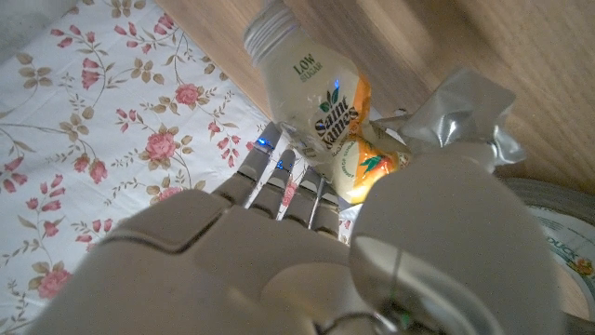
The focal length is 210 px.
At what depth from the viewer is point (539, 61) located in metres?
0.127

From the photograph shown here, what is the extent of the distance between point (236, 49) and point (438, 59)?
0.307 m

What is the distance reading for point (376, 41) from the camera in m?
0.184

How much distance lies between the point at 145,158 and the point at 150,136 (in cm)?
4.4

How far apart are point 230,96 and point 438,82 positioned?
0.424 meters

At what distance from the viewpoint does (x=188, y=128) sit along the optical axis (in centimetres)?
44.9

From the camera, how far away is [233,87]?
1.582ft

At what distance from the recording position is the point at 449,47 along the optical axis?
0.152 m

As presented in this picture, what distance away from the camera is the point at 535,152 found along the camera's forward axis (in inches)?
6.53

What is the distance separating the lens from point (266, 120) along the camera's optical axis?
1.617 feet

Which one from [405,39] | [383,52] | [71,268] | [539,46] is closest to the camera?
[539,46]

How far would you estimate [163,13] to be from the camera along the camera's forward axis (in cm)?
45.3

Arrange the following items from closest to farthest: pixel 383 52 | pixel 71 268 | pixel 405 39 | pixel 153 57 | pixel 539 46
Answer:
pixel 539 46 → pixel 405 39 → pixel 383 52 → pixel 71 268 → pixel 153 57

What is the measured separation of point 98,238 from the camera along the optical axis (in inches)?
15.30

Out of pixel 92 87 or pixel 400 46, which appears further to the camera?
pixel 92 87

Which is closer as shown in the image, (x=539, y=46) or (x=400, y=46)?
(x=539, y=46)

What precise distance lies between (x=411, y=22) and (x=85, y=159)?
22.02 inches

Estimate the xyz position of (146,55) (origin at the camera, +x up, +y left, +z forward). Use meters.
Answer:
(0.235, 0.331, 0.441)

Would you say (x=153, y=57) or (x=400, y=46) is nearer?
(x=400, y=46)

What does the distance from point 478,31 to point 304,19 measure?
0.500 feet

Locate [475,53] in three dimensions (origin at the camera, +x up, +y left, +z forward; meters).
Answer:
(0.079, -0.122, 0.145)

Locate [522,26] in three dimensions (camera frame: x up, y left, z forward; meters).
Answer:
(0.081, -0.130, 0.122)
